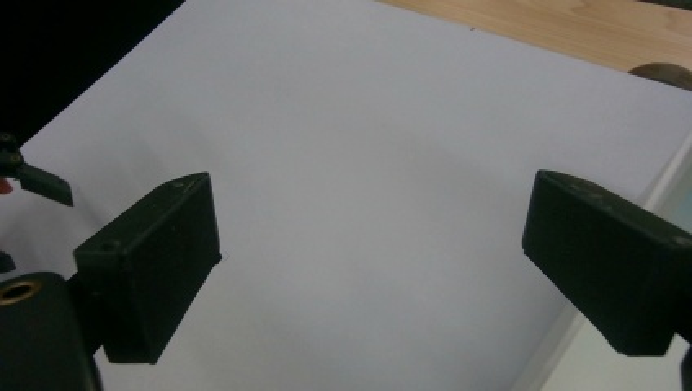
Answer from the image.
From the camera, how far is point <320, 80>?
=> 0.356 m.
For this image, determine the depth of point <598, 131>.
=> 0.247 m.
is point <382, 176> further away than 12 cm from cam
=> Yes.
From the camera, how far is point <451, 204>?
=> 0.256 m.
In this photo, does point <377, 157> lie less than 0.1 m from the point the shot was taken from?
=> No.
